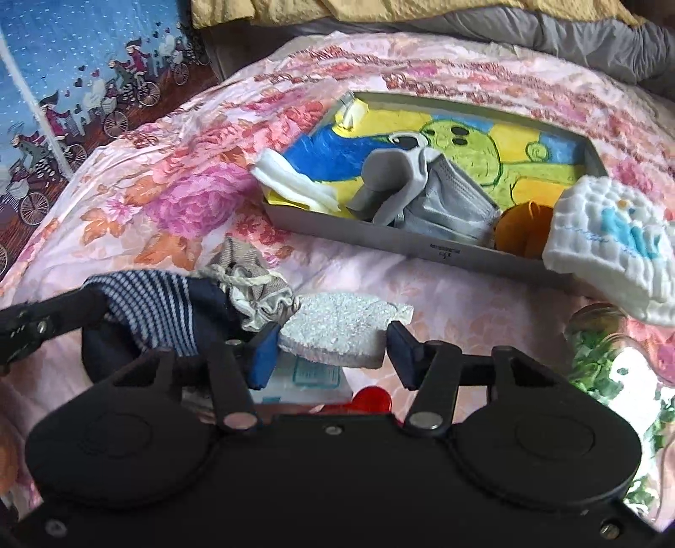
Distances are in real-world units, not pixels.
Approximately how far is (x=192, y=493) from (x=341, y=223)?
0.807 feet

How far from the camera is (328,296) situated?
15.2 cm

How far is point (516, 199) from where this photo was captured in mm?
288

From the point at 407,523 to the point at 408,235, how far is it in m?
0.236

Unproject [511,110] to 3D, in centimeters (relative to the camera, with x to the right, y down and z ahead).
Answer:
(26.7, -24.0, 40.0)

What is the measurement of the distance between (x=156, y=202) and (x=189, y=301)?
0.251 meters

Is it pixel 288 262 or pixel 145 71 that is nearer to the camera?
pixel 288 262

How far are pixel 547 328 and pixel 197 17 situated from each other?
4.593 feet

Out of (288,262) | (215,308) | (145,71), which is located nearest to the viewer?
(215,308)

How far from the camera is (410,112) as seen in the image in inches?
16.25

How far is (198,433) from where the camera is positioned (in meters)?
0.051

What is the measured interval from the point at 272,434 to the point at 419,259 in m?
0.236

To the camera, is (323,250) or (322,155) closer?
(323,250)

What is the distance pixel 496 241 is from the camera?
257 millimetres

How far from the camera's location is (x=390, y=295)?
25.5 centimetres

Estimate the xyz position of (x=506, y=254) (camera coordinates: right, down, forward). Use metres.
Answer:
(0.134, -0.008, 0.232)

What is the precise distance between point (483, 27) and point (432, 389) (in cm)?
90.4

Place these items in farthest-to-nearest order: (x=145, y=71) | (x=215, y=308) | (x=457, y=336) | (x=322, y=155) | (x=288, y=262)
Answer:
(x=145, y=71), (x=322, y=155), (x=288, y=262), (x=457, y=336), (x=215, y=308)

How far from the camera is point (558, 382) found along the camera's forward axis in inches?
2.57

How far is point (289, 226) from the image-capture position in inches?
11.74

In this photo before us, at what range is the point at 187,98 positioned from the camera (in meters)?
1.059

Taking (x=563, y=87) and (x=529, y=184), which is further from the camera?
(x=563, y=87)

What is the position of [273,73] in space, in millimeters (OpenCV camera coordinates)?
(-151, -427, 607)
